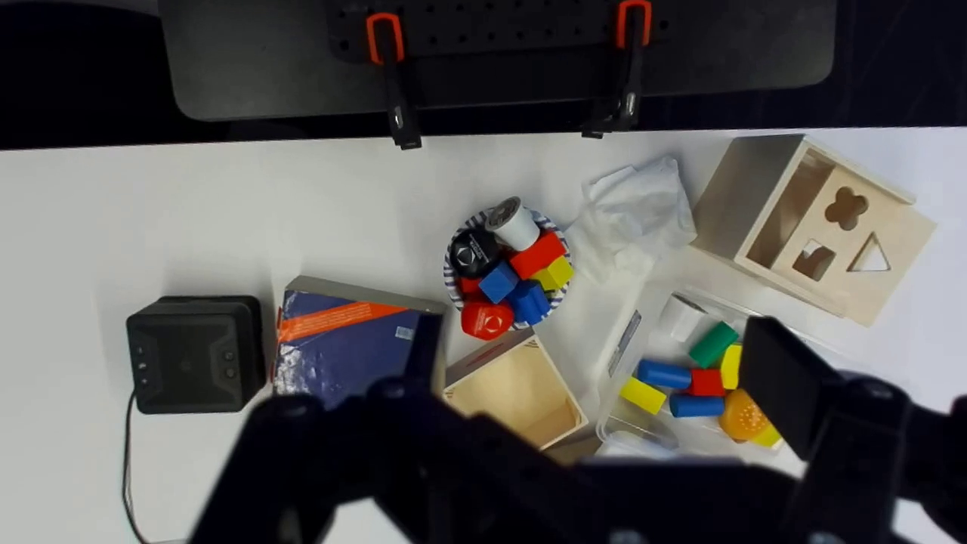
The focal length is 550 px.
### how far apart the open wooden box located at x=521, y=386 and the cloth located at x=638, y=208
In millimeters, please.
approx. 271 mm

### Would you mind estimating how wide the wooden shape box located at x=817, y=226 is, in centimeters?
approx. 13.9 cm

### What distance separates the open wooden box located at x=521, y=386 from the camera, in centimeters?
approx. 72.1 cm

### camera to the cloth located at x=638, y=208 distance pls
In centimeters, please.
approx. 62.9 cm

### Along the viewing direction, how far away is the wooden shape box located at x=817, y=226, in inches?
approx. 22.4 in

